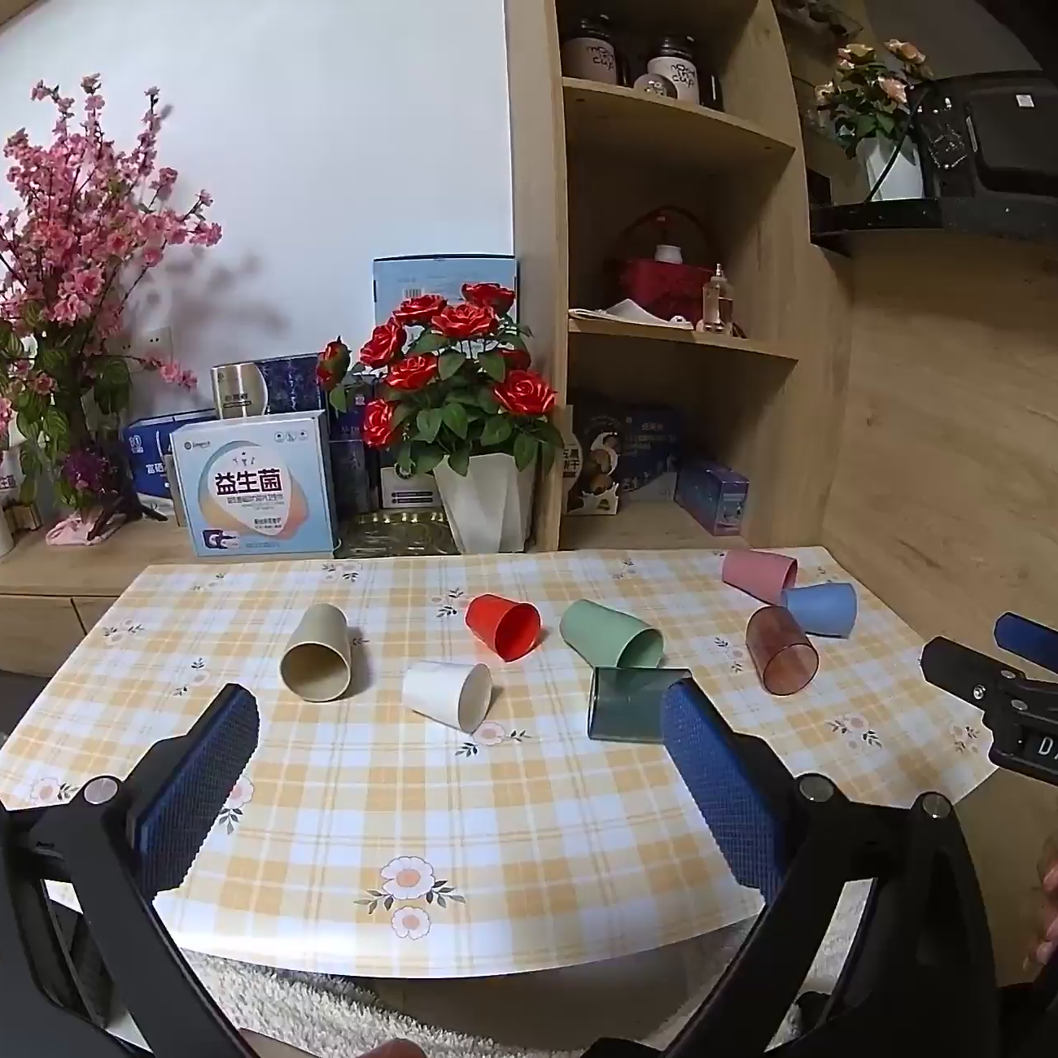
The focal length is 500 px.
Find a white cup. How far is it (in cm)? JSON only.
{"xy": [448, 692], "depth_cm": 42.0}
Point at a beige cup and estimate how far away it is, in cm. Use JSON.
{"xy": [317, 655], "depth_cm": 50.4}
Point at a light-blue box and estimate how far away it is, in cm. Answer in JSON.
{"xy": [254, 479], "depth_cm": 78.6}
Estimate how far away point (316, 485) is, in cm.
80.1
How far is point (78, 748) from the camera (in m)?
0.376
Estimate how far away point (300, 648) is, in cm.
48.3
